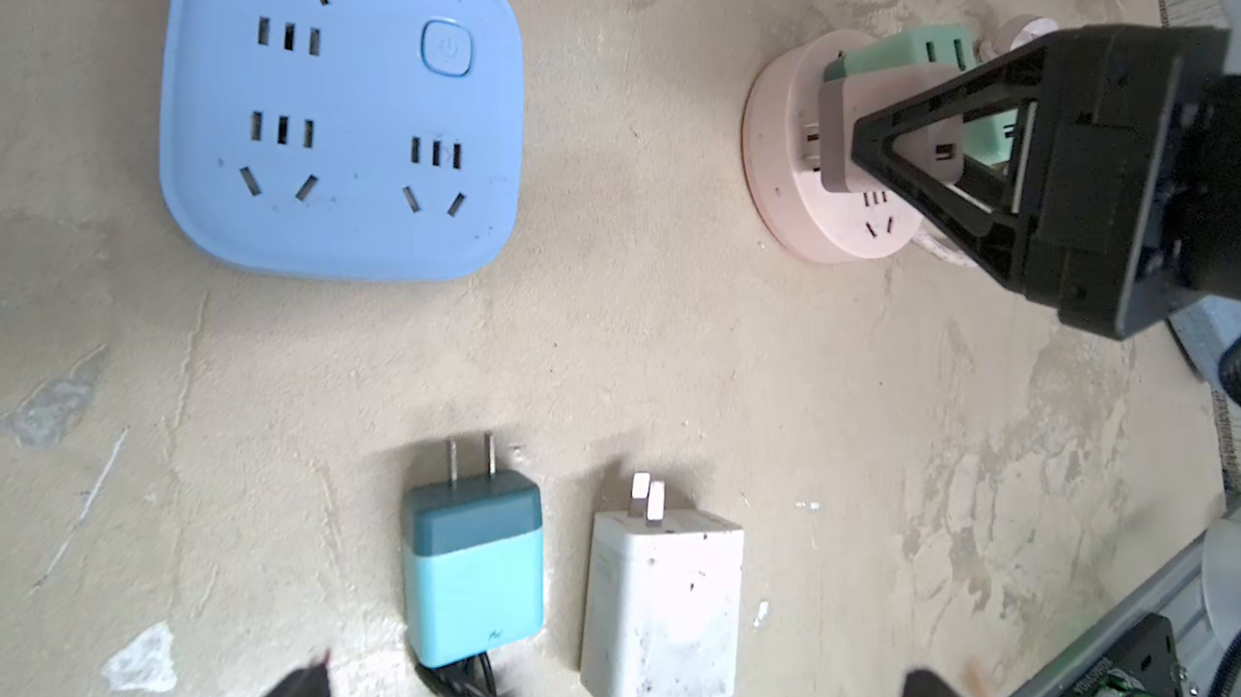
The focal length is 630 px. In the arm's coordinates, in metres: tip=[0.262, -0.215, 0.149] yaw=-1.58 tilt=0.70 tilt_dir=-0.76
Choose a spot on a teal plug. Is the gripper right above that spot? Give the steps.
Teal plug: at (471, 563)
Going straight down, the gripper lands at: (425, 431)
Offset right in the picture ≈ 0.009 m
Offset up in the picture ≈ -0.035 m
Picture right, in the arm's axes = (cos(yaw), sin(yaw)) = (cos(-1.58), sin(-1.58)) = (-0.009, -1.000)
Picture up, in the arm's axes = (-sin(yaw), cos(yaw)) = (1.000, -0.009)
Move = offset right × picture right + offset up × picture up = 0.009 × (-0.009, -1.000) + (-0.035) × (1.000, -0.009) = (-0.035, -0.009) m
Target = tip + move = (0.262, -0.215) + (-0.035, -0.009) = (0.227, -0.224) m
Length of the move = √((-0.035)² + (-0.009)²) = 0.036 m
Lined up (within 0.02 m)? 0.036 ≥ 0.02, so no
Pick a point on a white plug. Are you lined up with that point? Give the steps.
White plug: at (665, 610)
Going straight down, the gripper lands at: (425, 431)
Offset right in the picture ≈ 0.077 m
Offset up in the picture ≈ -0.062 m
Picture right, in the arm's axes = (cos(yaw), sin(yaw)) = (cos(-1.58), sin(-1.58)) = (-0.009, -1.000)
Picture up, in the arm's axes = (-sin(yaw), cos(yaw)) = (1.000, -0.009)
Move = offset right × picture right + offset up × picture up = 0.077 × (-0.009, -1.000) + (-0.062) × (1.000, -0.009) = (-0.063, -0.076) m
Target = tip + move = (0.262, -0.215) + (-0.063, -0.076) = (0.199, -0.291) m
Length of the move = √((-0.063)² + (-0.076)²) = 0.099 m
Lined up (within 0.02 m)? 0.099 ≥ 0.02, so no
